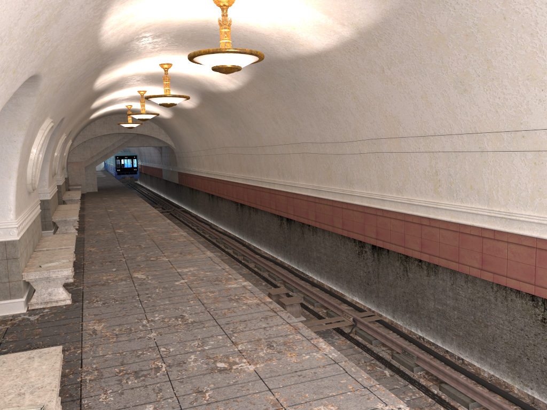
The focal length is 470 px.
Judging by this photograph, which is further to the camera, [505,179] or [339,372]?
[505,179]

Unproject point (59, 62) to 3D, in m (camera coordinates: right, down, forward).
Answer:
(-2.36, -1.58, 5.23)

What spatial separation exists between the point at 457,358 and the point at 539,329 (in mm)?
1488

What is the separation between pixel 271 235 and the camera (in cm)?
1358

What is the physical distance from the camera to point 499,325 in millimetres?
6086

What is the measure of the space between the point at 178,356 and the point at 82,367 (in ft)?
3.00

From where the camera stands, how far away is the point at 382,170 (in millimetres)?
7980

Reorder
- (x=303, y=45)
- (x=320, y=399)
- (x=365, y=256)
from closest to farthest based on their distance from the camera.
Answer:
(x=320, y=399)
(x=303, y=45)
(x=365, y=256)

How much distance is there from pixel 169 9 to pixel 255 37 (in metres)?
1.88

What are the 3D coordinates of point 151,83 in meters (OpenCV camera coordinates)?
(-3.49, -3.48, 13.56)

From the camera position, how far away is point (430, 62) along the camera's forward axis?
19.0 ft

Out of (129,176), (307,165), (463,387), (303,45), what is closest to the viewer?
(463,387)

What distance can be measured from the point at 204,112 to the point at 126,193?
34.7 ft

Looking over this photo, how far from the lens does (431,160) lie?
679 centimetres

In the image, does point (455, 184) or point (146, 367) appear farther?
point (455, 184)

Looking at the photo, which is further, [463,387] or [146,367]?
[463,387]

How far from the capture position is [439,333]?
7.17 metres

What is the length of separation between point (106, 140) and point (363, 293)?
19376mm

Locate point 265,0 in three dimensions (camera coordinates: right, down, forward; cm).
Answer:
(-11, -267, 617)

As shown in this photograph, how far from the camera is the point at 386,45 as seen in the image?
6.10m

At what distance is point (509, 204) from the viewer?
18.6 ft

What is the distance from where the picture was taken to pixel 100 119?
2360 centimetres

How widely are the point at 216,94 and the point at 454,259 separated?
836 centimetres
